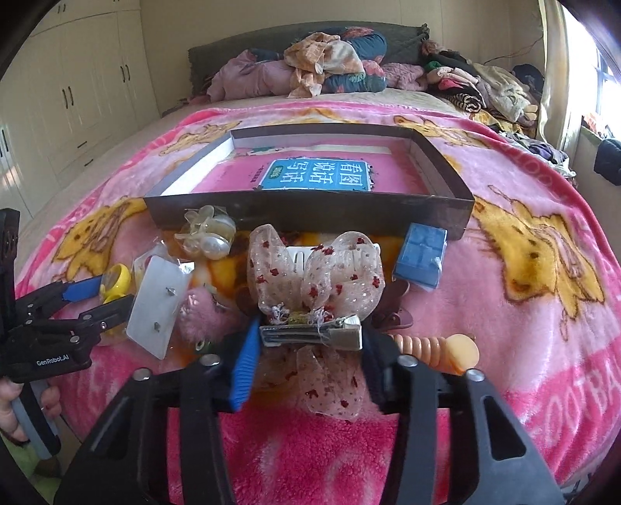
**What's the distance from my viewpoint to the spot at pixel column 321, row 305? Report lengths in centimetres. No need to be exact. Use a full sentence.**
The camera sees the spot at pixel column 321, row 305 at a depth of 11 centimeters.

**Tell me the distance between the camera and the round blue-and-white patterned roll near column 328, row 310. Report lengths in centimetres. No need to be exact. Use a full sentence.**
I can't find the round blue-and-white patterned roll in this picture.

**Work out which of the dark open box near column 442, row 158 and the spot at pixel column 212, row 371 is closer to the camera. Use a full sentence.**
Out of the dark open box near column 442, row 158 and the spot at pixel column 212, row 371, closest to the camera is the spot at pixel column 212, row 371.

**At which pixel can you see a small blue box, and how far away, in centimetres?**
column 421, row 251, 14 centimeters

